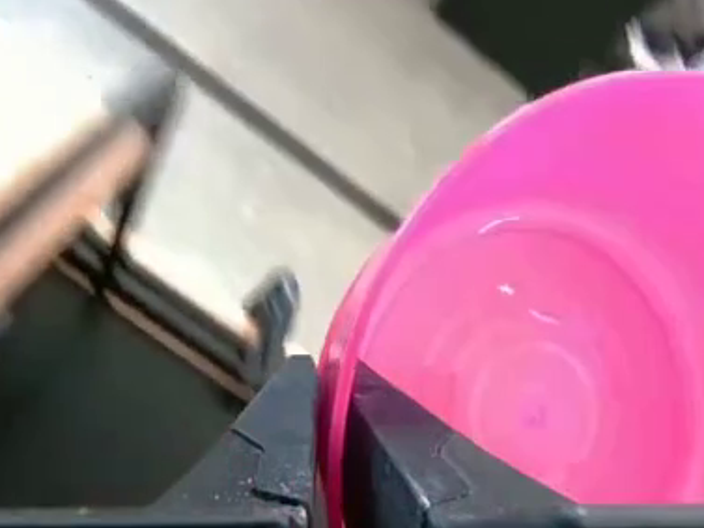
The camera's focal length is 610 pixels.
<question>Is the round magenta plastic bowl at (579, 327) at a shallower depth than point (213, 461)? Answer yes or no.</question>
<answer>No.</answer>
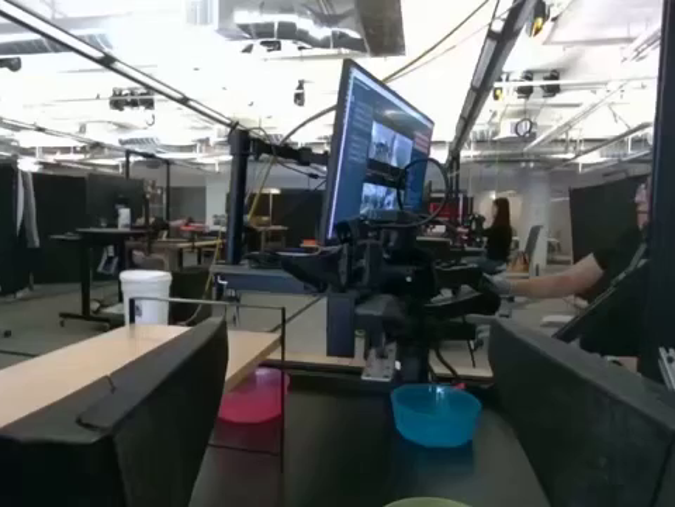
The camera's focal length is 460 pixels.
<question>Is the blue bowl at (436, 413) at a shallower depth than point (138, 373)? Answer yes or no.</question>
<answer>No.</answer>
